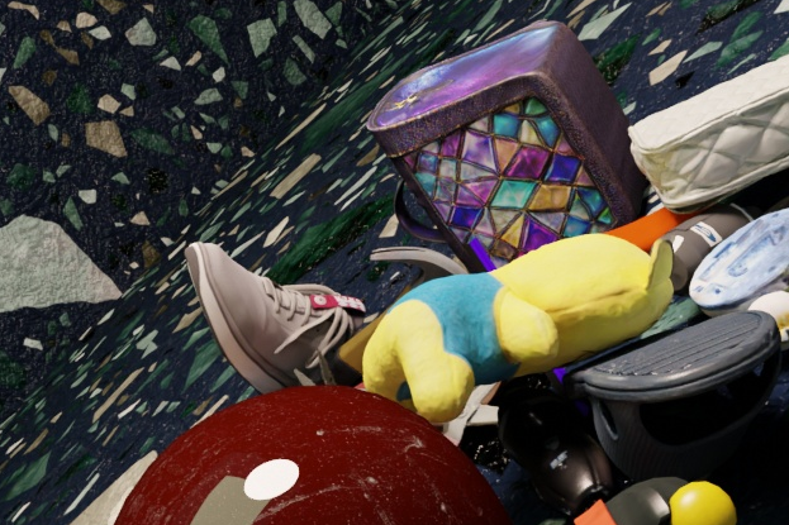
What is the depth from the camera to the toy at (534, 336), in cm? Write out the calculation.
Edge pixels: (361, 385), (669, 244)
True span across the line of sight: about 21.5 cm
Span in the image = sqrt((669 - 361)^2 + (385 - 244)^2) = 339 px
Focal length: about 1160 px
Depth = focal length * true span / span in the image = 1160 * 21.5 / 339 = 73.6 cm
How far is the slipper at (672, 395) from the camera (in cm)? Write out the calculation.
Edge pixels: (595, 434), (781, 361)
True span across the line of sight: about 11.6 cm
Span in the image = sqrt((781 - 595)^2 + (434 - 361)^2) = 200 px
Depth = focal length * true span / span in the image = 1160 * 11.6 / 200 = 67.3 cm
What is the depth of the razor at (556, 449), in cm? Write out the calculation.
Edge pixels: (515, 384), (598, 501)
True span across the line of sight: about 9.1 cm
Span in the image = sqrt((598 - 515)^2 + (501 - 384)^2) = 143 px
Depth = focal length * true span / span in the image = 1160 * 9.1 / 143 = 73.8 cm
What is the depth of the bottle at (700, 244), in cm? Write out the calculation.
Edge pixels: (753, 213), (675, 293)
True span across the line of sight: about 7.8 cm
Span in the image = sqrt((753 - 675)^2 + (293 - 213)^2) = 112 px
Depth = focal length * true span / span in the image = 1160 * 7.8 / 112 = 80.8 cm
